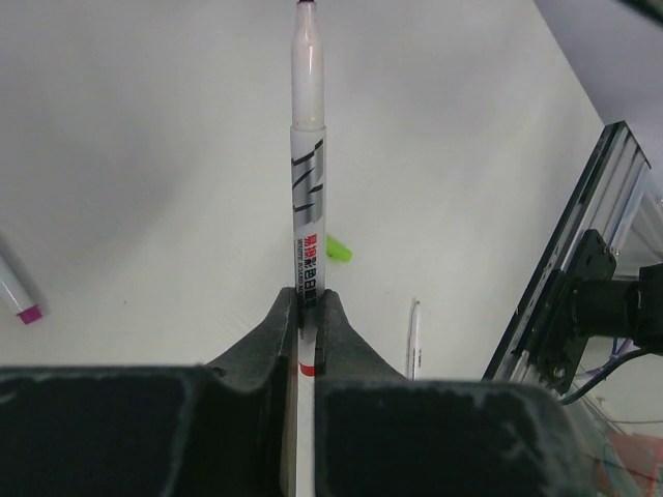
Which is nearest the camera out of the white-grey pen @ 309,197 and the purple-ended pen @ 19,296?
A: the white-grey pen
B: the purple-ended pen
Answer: A
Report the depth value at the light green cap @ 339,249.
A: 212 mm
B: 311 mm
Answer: B
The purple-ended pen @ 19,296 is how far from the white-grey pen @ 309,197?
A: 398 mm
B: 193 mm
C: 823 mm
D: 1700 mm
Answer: B
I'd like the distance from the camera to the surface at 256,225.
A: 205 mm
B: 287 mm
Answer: B
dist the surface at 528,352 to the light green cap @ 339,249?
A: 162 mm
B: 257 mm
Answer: B
